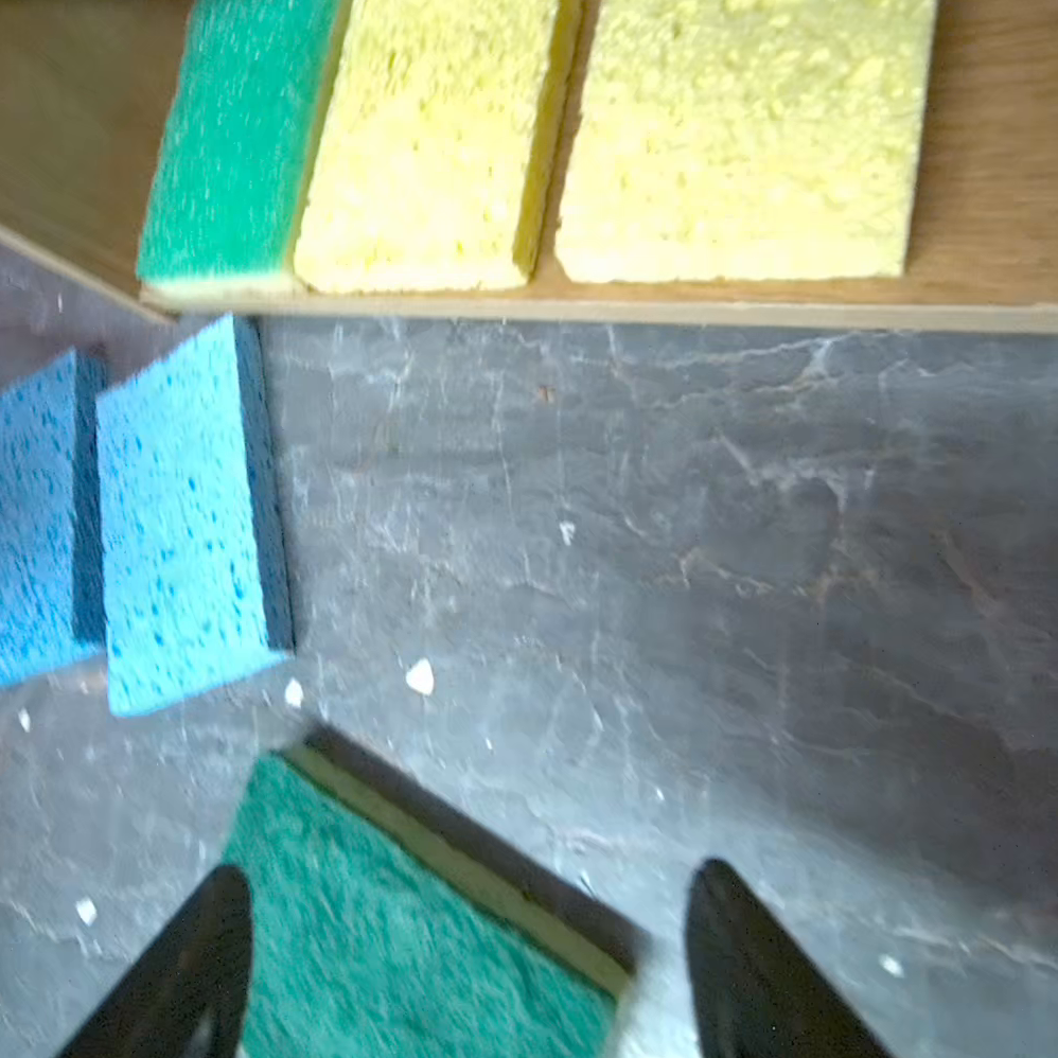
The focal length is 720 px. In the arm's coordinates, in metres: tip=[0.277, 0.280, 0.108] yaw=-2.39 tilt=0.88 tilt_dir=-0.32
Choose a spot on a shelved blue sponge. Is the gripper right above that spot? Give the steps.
Shelved blue sponge: at (198, 614)
Where the gripper would land: (646, 822)
Offset right in the picture: about -0.145 m
Offset up in the picture: about 0.056 m
Picture right, in the arm's axes = (cos(yaw), sin(yaw)) = (cos(-2.39), sin(-2.39)) = (-0.731, -0.683)
Picture up, in the arm's axes = (-sin(yaw), cos(yaw)) = (0.683, -0.731)
Move = offset right * picture right + offset up * picture up = -0.145 * (-0.731, -0.683) + 0.056 * (0.683, -0.731) = (0.144, 0.058) m
Target = tip + move = (0.277, 0.280) + (0.144, 0.058) = (0.421, 0.338) m
Distance to move = sqrt(0.144^2 + 0.058^2) = 0.155 m
Lined up (within 0.02 m)? 0.155 >= 0.02, so no
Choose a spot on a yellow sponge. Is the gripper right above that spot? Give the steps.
Yellow sponge: at (460, 45)
Where the gripper would land: (646, 822)
Offset right in the picture: about -0.027 m
Offset up in the picture: about 0.198 m
Picture right, in the arm's axes = (cos(yaw), sin(yaw)) = (cos(-2.39), sin(-2.39)) = (-0.731, -0.683)
Picture up, in the arm's axes = (-sin(yaw), cos(yaw)) = (0.683, -0.731)
Move = offset right * picture right + offset up * picture up = -0.027 * (-0.731, -0.683) + 0.198 * (0.683, -0.731) = (0.155, -0.126) m
Target = tip + move = (0.277, 0.280) + (0.155, -0.126) = (0.432, 0.154) m
Distance to move = sqrt(0.155^2 + (-0.126)^2) = 0.200 m
Lined up (within 0.02 m)? 0.200 >= 0.02, so no
